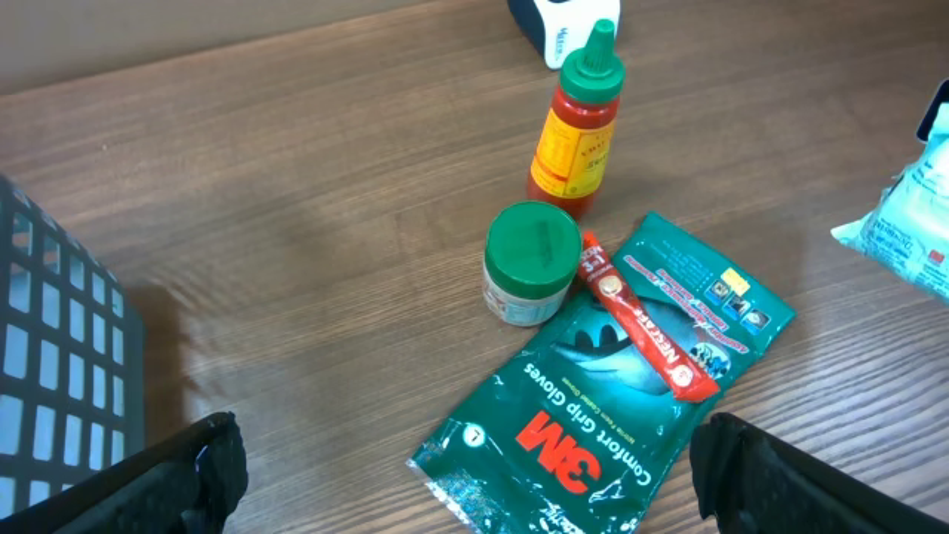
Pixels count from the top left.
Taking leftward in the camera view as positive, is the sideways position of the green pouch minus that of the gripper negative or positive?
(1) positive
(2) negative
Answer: 2
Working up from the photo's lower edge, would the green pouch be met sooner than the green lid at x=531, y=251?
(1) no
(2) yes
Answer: 2
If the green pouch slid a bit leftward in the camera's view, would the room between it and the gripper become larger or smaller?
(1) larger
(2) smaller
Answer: 2
